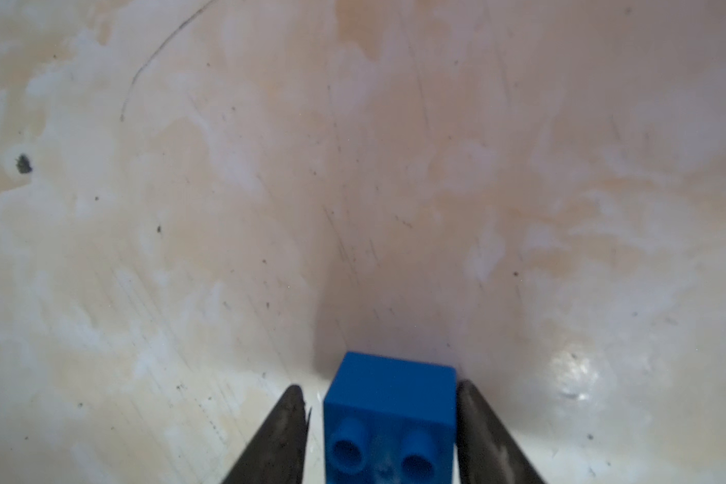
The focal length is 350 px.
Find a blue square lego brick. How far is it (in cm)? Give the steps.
Pixel: (389, 406)
Edges: (325, 438), (454, 440)
Size in the image = sqrt((454 - 325)**2 + (440 - 438)**2) = 129 px
Actual size ~ 3.0 cm
Distance from the camera = focal length * actual size / size in the image = 350 * 3.0 / 129 = 8.1 cm
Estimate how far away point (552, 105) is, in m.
0.08
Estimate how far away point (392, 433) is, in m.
0.08
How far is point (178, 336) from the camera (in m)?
0.12
